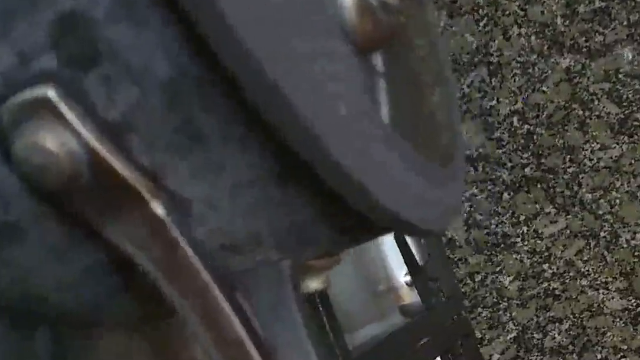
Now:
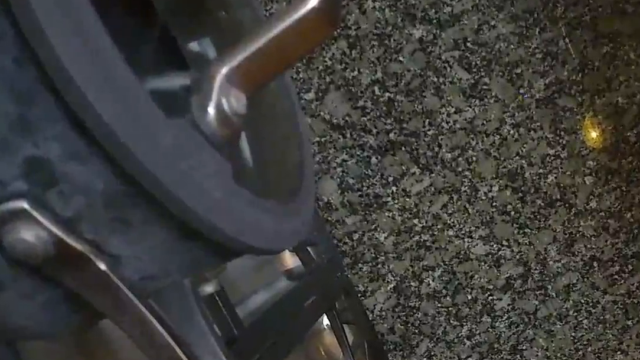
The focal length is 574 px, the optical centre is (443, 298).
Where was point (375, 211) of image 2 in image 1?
[502, 252]
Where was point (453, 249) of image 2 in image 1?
[585, 301]
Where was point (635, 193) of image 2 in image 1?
out of view
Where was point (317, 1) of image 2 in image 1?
out of view
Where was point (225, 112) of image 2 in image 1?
out of view
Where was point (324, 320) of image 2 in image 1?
out of view
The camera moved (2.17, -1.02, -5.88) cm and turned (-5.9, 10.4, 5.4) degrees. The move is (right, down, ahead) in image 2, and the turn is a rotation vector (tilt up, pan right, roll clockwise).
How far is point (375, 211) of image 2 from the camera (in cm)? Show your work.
Match in image 1: (502, 252)
Lens distortion: small
Without the rotation = (502, 252) rotated by (5.9, -10.4, -5.4) degrees = (390, 191)
Parallax in y = 191 - 211 = -20 px
Pixels from centre = 191 - 298 = -107 px
Depth = (focal length * move down - pixels from centre * move ahead) / parallax = (574 * (-1.02) - (-107) * (-5.88)) / (-20) = (-585.48 - 629.16) / (-20) = -1214.64 / (-20) = 60.7 cm
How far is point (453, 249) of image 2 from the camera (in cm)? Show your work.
Match in image 1: (585, 301)
Lens distortion: small
Without the rotation = (585, 301) rotated by (5.9, -10.4, -5.4) degrees = (476, 234)
Parallax in x = 476 - 453 = 23 px
Pixels from centre = 476 - 443 = 33 px
Depth = (focal length * move right - pixels from centre * move ahead) / parallax = (574 * 2.17 - 33 * (-5.88)) / 23 = (1245.58 - (-194.04)) / 23 = 1439.62 / 23 = 62.6 cm
